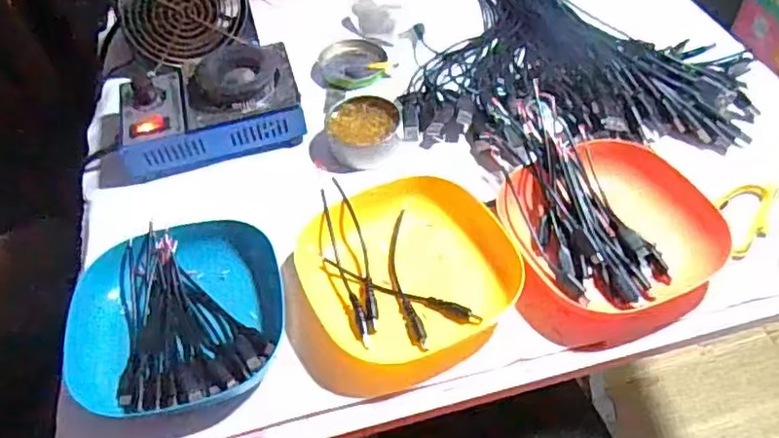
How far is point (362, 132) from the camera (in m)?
0.525
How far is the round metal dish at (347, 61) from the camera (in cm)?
60.9
